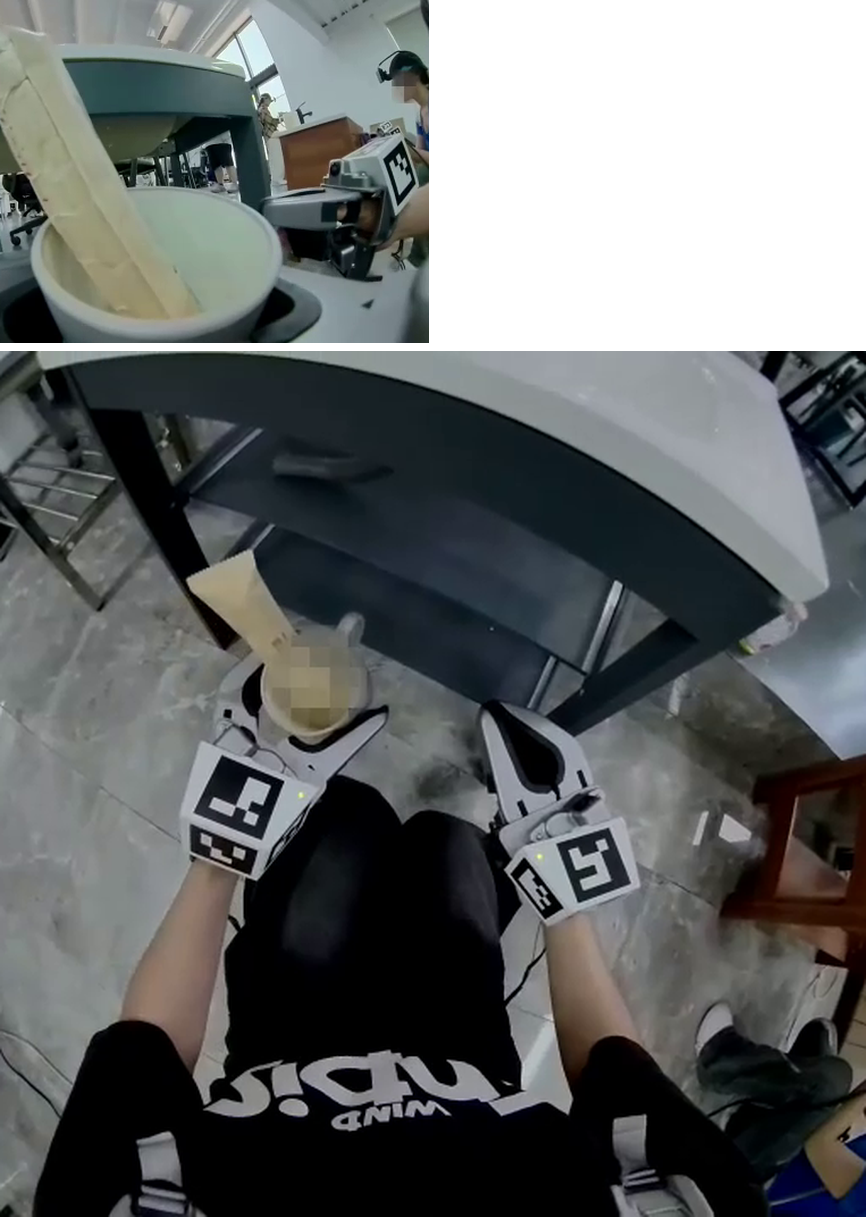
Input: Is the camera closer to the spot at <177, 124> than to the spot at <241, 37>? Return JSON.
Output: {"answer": true}
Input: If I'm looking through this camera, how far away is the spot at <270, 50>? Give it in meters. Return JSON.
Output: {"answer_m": 3.71}
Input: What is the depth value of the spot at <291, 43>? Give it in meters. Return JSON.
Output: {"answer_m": 3.32}
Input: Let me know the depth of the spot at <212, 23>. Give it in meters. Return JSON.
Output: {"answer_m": 4.29}
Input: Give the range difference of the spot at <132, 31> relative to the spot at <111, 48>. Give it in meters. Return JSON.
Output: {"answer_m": 4.21}
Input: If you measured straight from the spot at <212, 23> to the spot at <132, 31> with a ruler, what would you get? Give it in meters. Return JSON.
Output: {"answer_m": 2.65}
